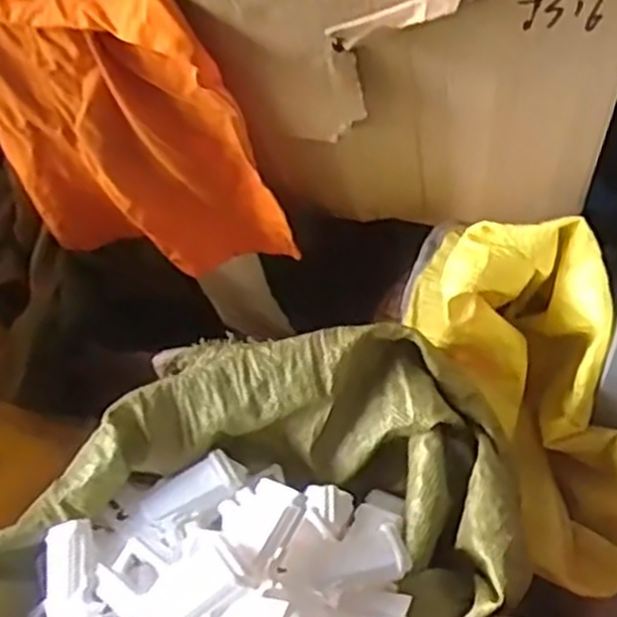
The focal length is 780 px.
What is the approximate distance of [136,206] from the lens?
837 millimetres

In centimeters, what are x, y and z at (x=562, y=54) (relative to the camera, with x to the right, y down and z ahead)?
(20.1, -19.9, 59.9)

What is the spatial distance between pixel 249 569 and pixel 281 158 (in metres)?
0.459

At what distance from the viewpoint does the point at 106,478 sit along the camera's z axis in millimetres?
659

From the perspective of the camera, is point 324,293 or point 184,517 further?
point 324,293

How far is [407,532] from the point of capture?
646mm

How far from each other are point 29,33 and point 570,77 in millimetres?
448

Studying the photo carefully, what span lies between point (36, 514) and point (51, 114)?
359mm

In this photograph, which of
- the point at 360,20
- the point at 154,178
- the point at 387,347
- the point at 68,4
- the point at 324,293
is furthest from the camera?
the point at 324,293

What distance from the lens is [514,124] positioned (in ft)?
2.286

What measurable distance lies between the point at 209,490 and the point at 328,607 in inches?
6.01

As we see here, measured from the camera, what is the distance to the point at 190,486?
66.9 centimetres

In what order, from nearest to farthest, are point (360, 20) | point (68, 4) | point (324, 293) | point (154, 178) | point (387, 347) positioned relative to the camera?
point (360, 20)
point (68, 4)
point (387, 347)
point (154, 178)
point (324, 293)

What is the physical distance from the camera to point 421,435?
67.6 cm

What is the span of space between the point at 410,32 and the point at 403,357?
283mm

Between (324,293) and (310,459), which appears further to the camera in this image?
(324,293)

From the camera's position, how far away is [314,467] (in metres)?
0.710

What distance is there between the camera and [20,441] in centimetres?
92.5

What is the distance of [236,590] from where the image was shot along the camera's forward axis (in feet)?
1.825

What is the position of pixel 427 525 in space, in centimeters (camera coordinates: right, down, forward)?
(10.2, 18.4, 64.2)

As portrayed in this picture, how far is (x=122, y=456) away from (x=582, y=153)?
1.625 ft

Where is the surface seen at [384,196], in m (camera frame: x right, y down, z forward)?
(0.092, -0.129, 0.913)
